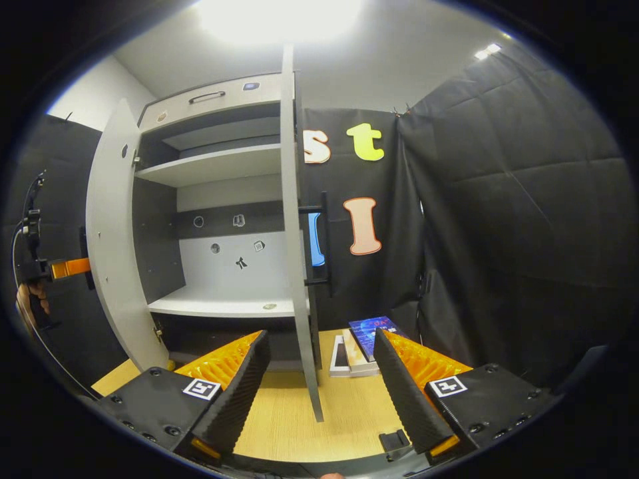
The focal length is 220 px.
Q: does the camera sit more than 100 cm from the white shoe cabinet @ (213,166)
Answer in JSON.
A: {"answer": false}
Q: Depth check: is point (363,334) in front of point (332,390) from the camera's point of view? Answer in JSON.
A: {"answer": false}
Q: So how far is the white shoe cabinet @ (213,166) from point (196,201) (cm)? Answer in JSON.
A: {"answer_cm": 26.8}
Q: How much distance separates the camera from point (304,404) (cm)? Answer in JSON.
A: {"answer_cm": 45.0}
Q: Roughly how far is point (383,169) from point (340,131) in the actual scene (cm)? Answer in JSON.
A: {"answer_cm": 35.9}
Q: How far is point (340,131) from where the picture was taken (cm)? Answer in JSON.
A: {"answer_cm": 111.2}
